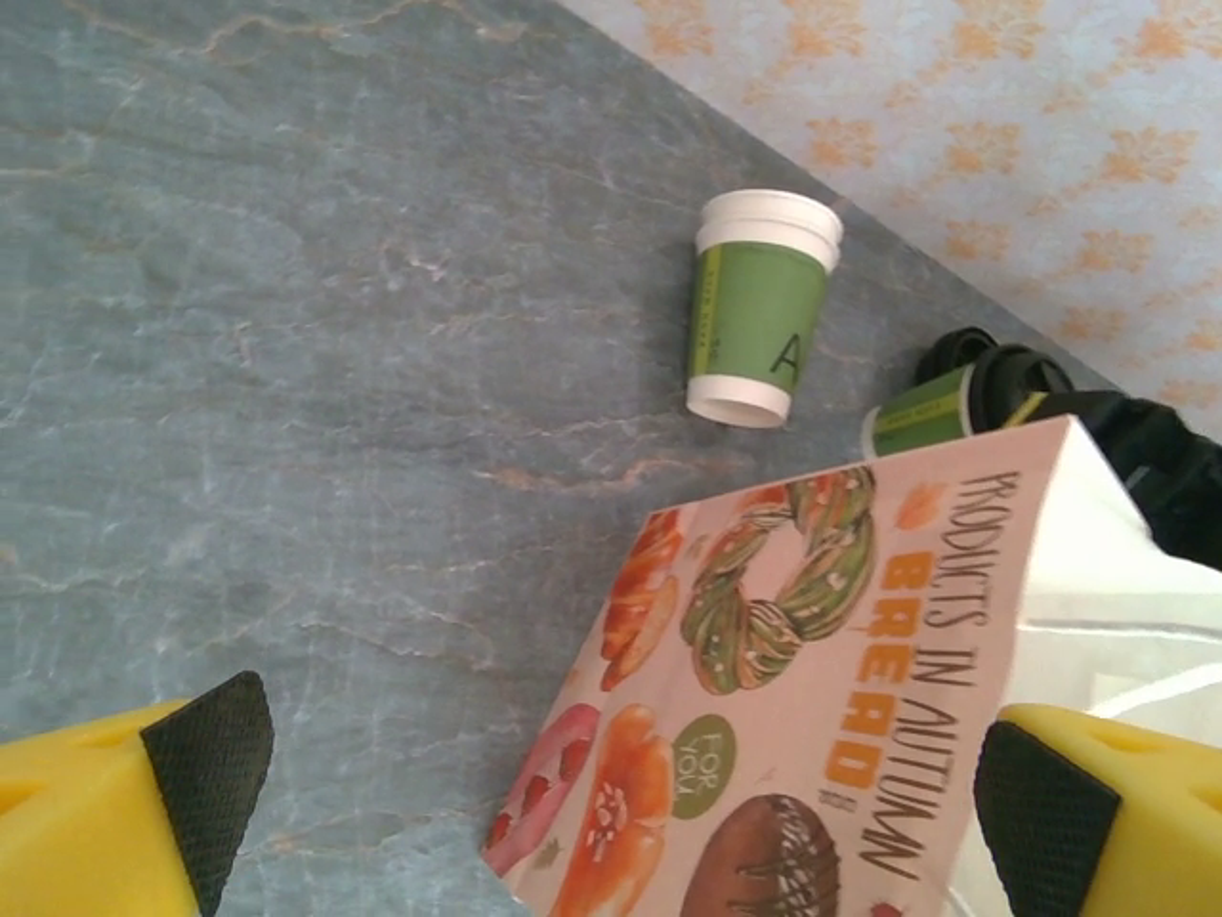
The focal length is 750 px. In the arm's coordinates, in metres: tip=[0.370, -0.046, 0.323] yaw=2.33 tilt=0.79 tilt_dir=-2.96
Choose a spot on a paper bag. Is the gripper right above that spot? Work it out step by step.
Paper bag: at (841, 650)
Spot straight below the gripper: (310, 641)
Gap right in the image: about 0.144 m
Gap up in the image: about -0.001 m
Image right, in the arm's axes = (cos(yaw), sin(yaw)) = (cos(2.33), sin(2.33)) = (-0.688, 0.725)
Image up, in the arm's axes = (-sin(yaw), cos(yaw)) = (-0.725, -0.688)
Move = gap right * image right + gap up * image up = 0.144 * (-0.688, 0.725) + (-0.001) * (-0.725, -0.688) = (-0.098, 0.105) m
Target = tip + move = (0.370, -0.046) + (-0.098, 0.105) = (0.272, 0.059) m
Length of the move = sqrt((-0.098)^2 + 0.105^2) = 0.144 m
Lined up (within 0.02 m)? 0.144 >= 0.02, so no
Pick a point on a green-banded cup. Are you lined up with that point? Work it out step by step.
Green-banded cup: at (760, 310)
Spot straight below the gripper: (310, 641)
Gap right in the image: about 0.228 m
Gap up in the image: about 0.182 m
Image right, in the arm's axes = (cos(yaw), sin(yaw)) = (cos(2.33), sin(2.33)) = (-0.688, 0.725)
Image up, in the arm's axes = (-sin(yaw), cos(yaw)) = (-0.725, -0.688)
Move = gap right * image right + gap up * image up = 0.228 * (-0.688, 0.725) + 0.182 * (-0.725, -0.688) = (-0.289, 0.040) m
Target = tip + move = (0.370, -0.046) + (-0.289, 0.040) = (0.081, -0.006) m
Length of the move = sqrt((-0.289)^2 + 0.040^2) = 0.292 m
Lined up (within 0.02 m)? 0.292 >= 0.02, so no
